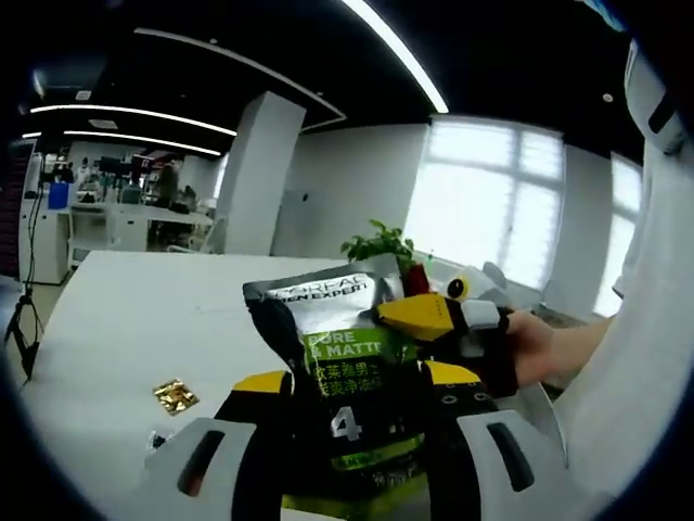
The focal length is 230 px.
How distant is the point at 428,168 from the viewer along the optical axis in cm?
255.2

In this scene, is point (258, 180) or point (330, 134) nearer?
point (258, 180)

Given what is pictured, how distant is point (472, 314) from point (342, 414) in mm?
114

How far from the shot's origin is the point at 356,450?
84 millimetres

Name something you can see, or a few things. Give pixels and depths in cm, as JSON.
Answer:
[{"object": "green tube", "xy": [346, 370], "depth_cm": 11.2}]

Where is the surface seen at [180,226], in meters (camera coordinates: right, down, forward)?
(-2.135, -0.421, 2.254)

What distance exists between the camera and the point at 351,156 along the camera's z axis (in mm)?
3177

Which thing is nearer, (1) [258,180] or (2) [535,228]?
(2) [535,228]

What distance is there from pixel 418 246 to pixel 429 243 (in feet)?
0.500

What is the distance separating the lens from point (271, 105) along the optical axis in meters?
2.475

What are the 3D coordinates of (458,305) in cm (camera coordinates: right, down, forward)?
(7.7, 3.3, 15.3)

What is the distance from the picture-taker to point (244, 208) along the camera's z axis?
273.4 centimetres

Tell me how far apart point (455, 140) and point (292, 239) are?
2905 mm

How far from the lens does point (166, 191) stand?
8.907 feet

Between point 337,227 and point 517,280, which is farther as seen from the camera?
point 337,227

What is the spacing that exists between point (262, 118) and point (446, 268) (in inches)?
117.02

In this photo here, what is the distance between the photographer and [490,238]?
214.3 cm

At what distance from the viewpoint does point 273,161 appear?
282.5cm
